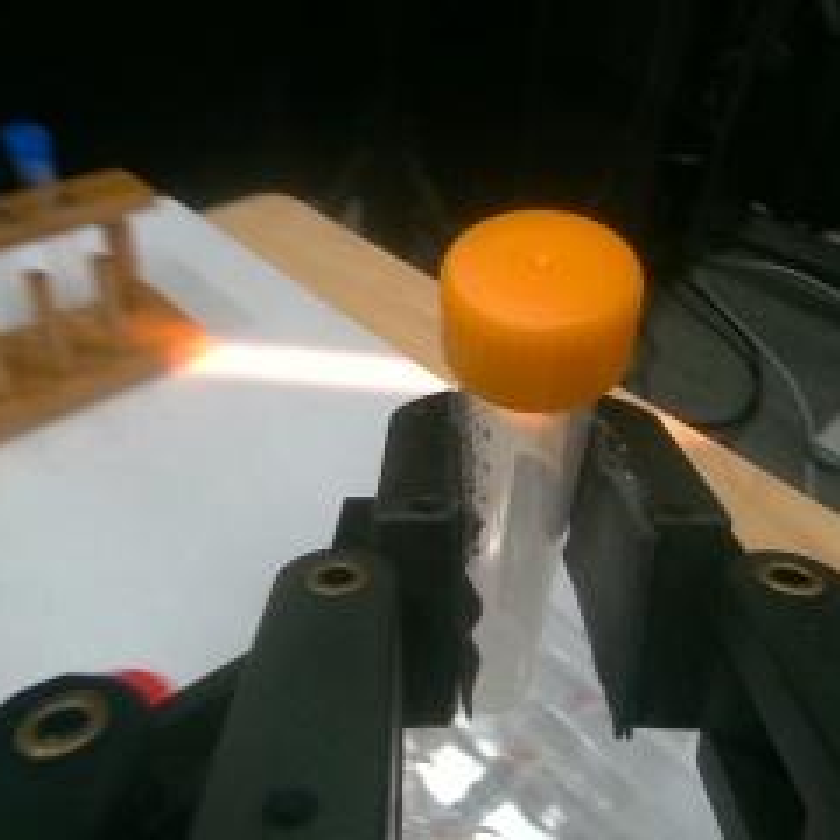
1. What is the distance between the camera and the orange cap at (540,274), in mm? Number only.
65
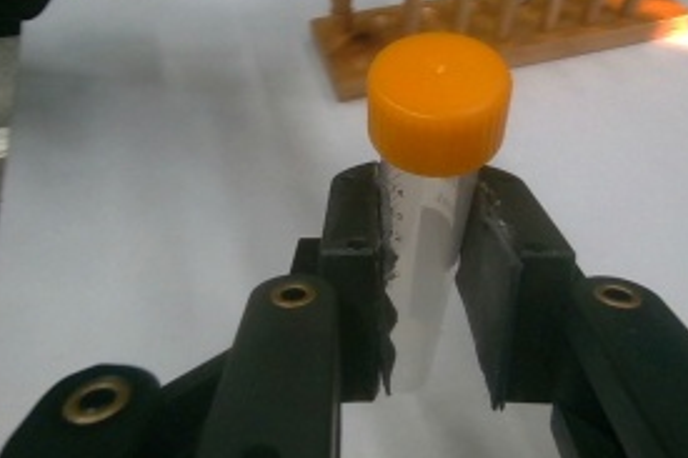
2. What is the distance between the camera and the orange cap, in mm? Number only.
65
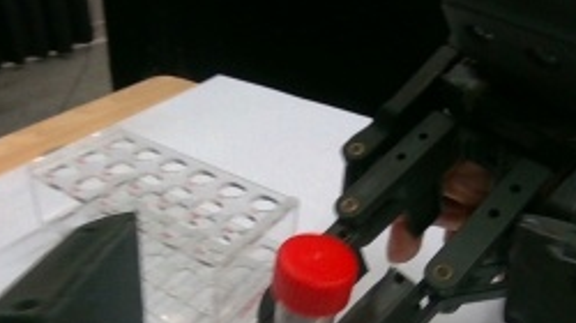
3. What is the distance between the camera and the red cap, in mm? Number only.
125
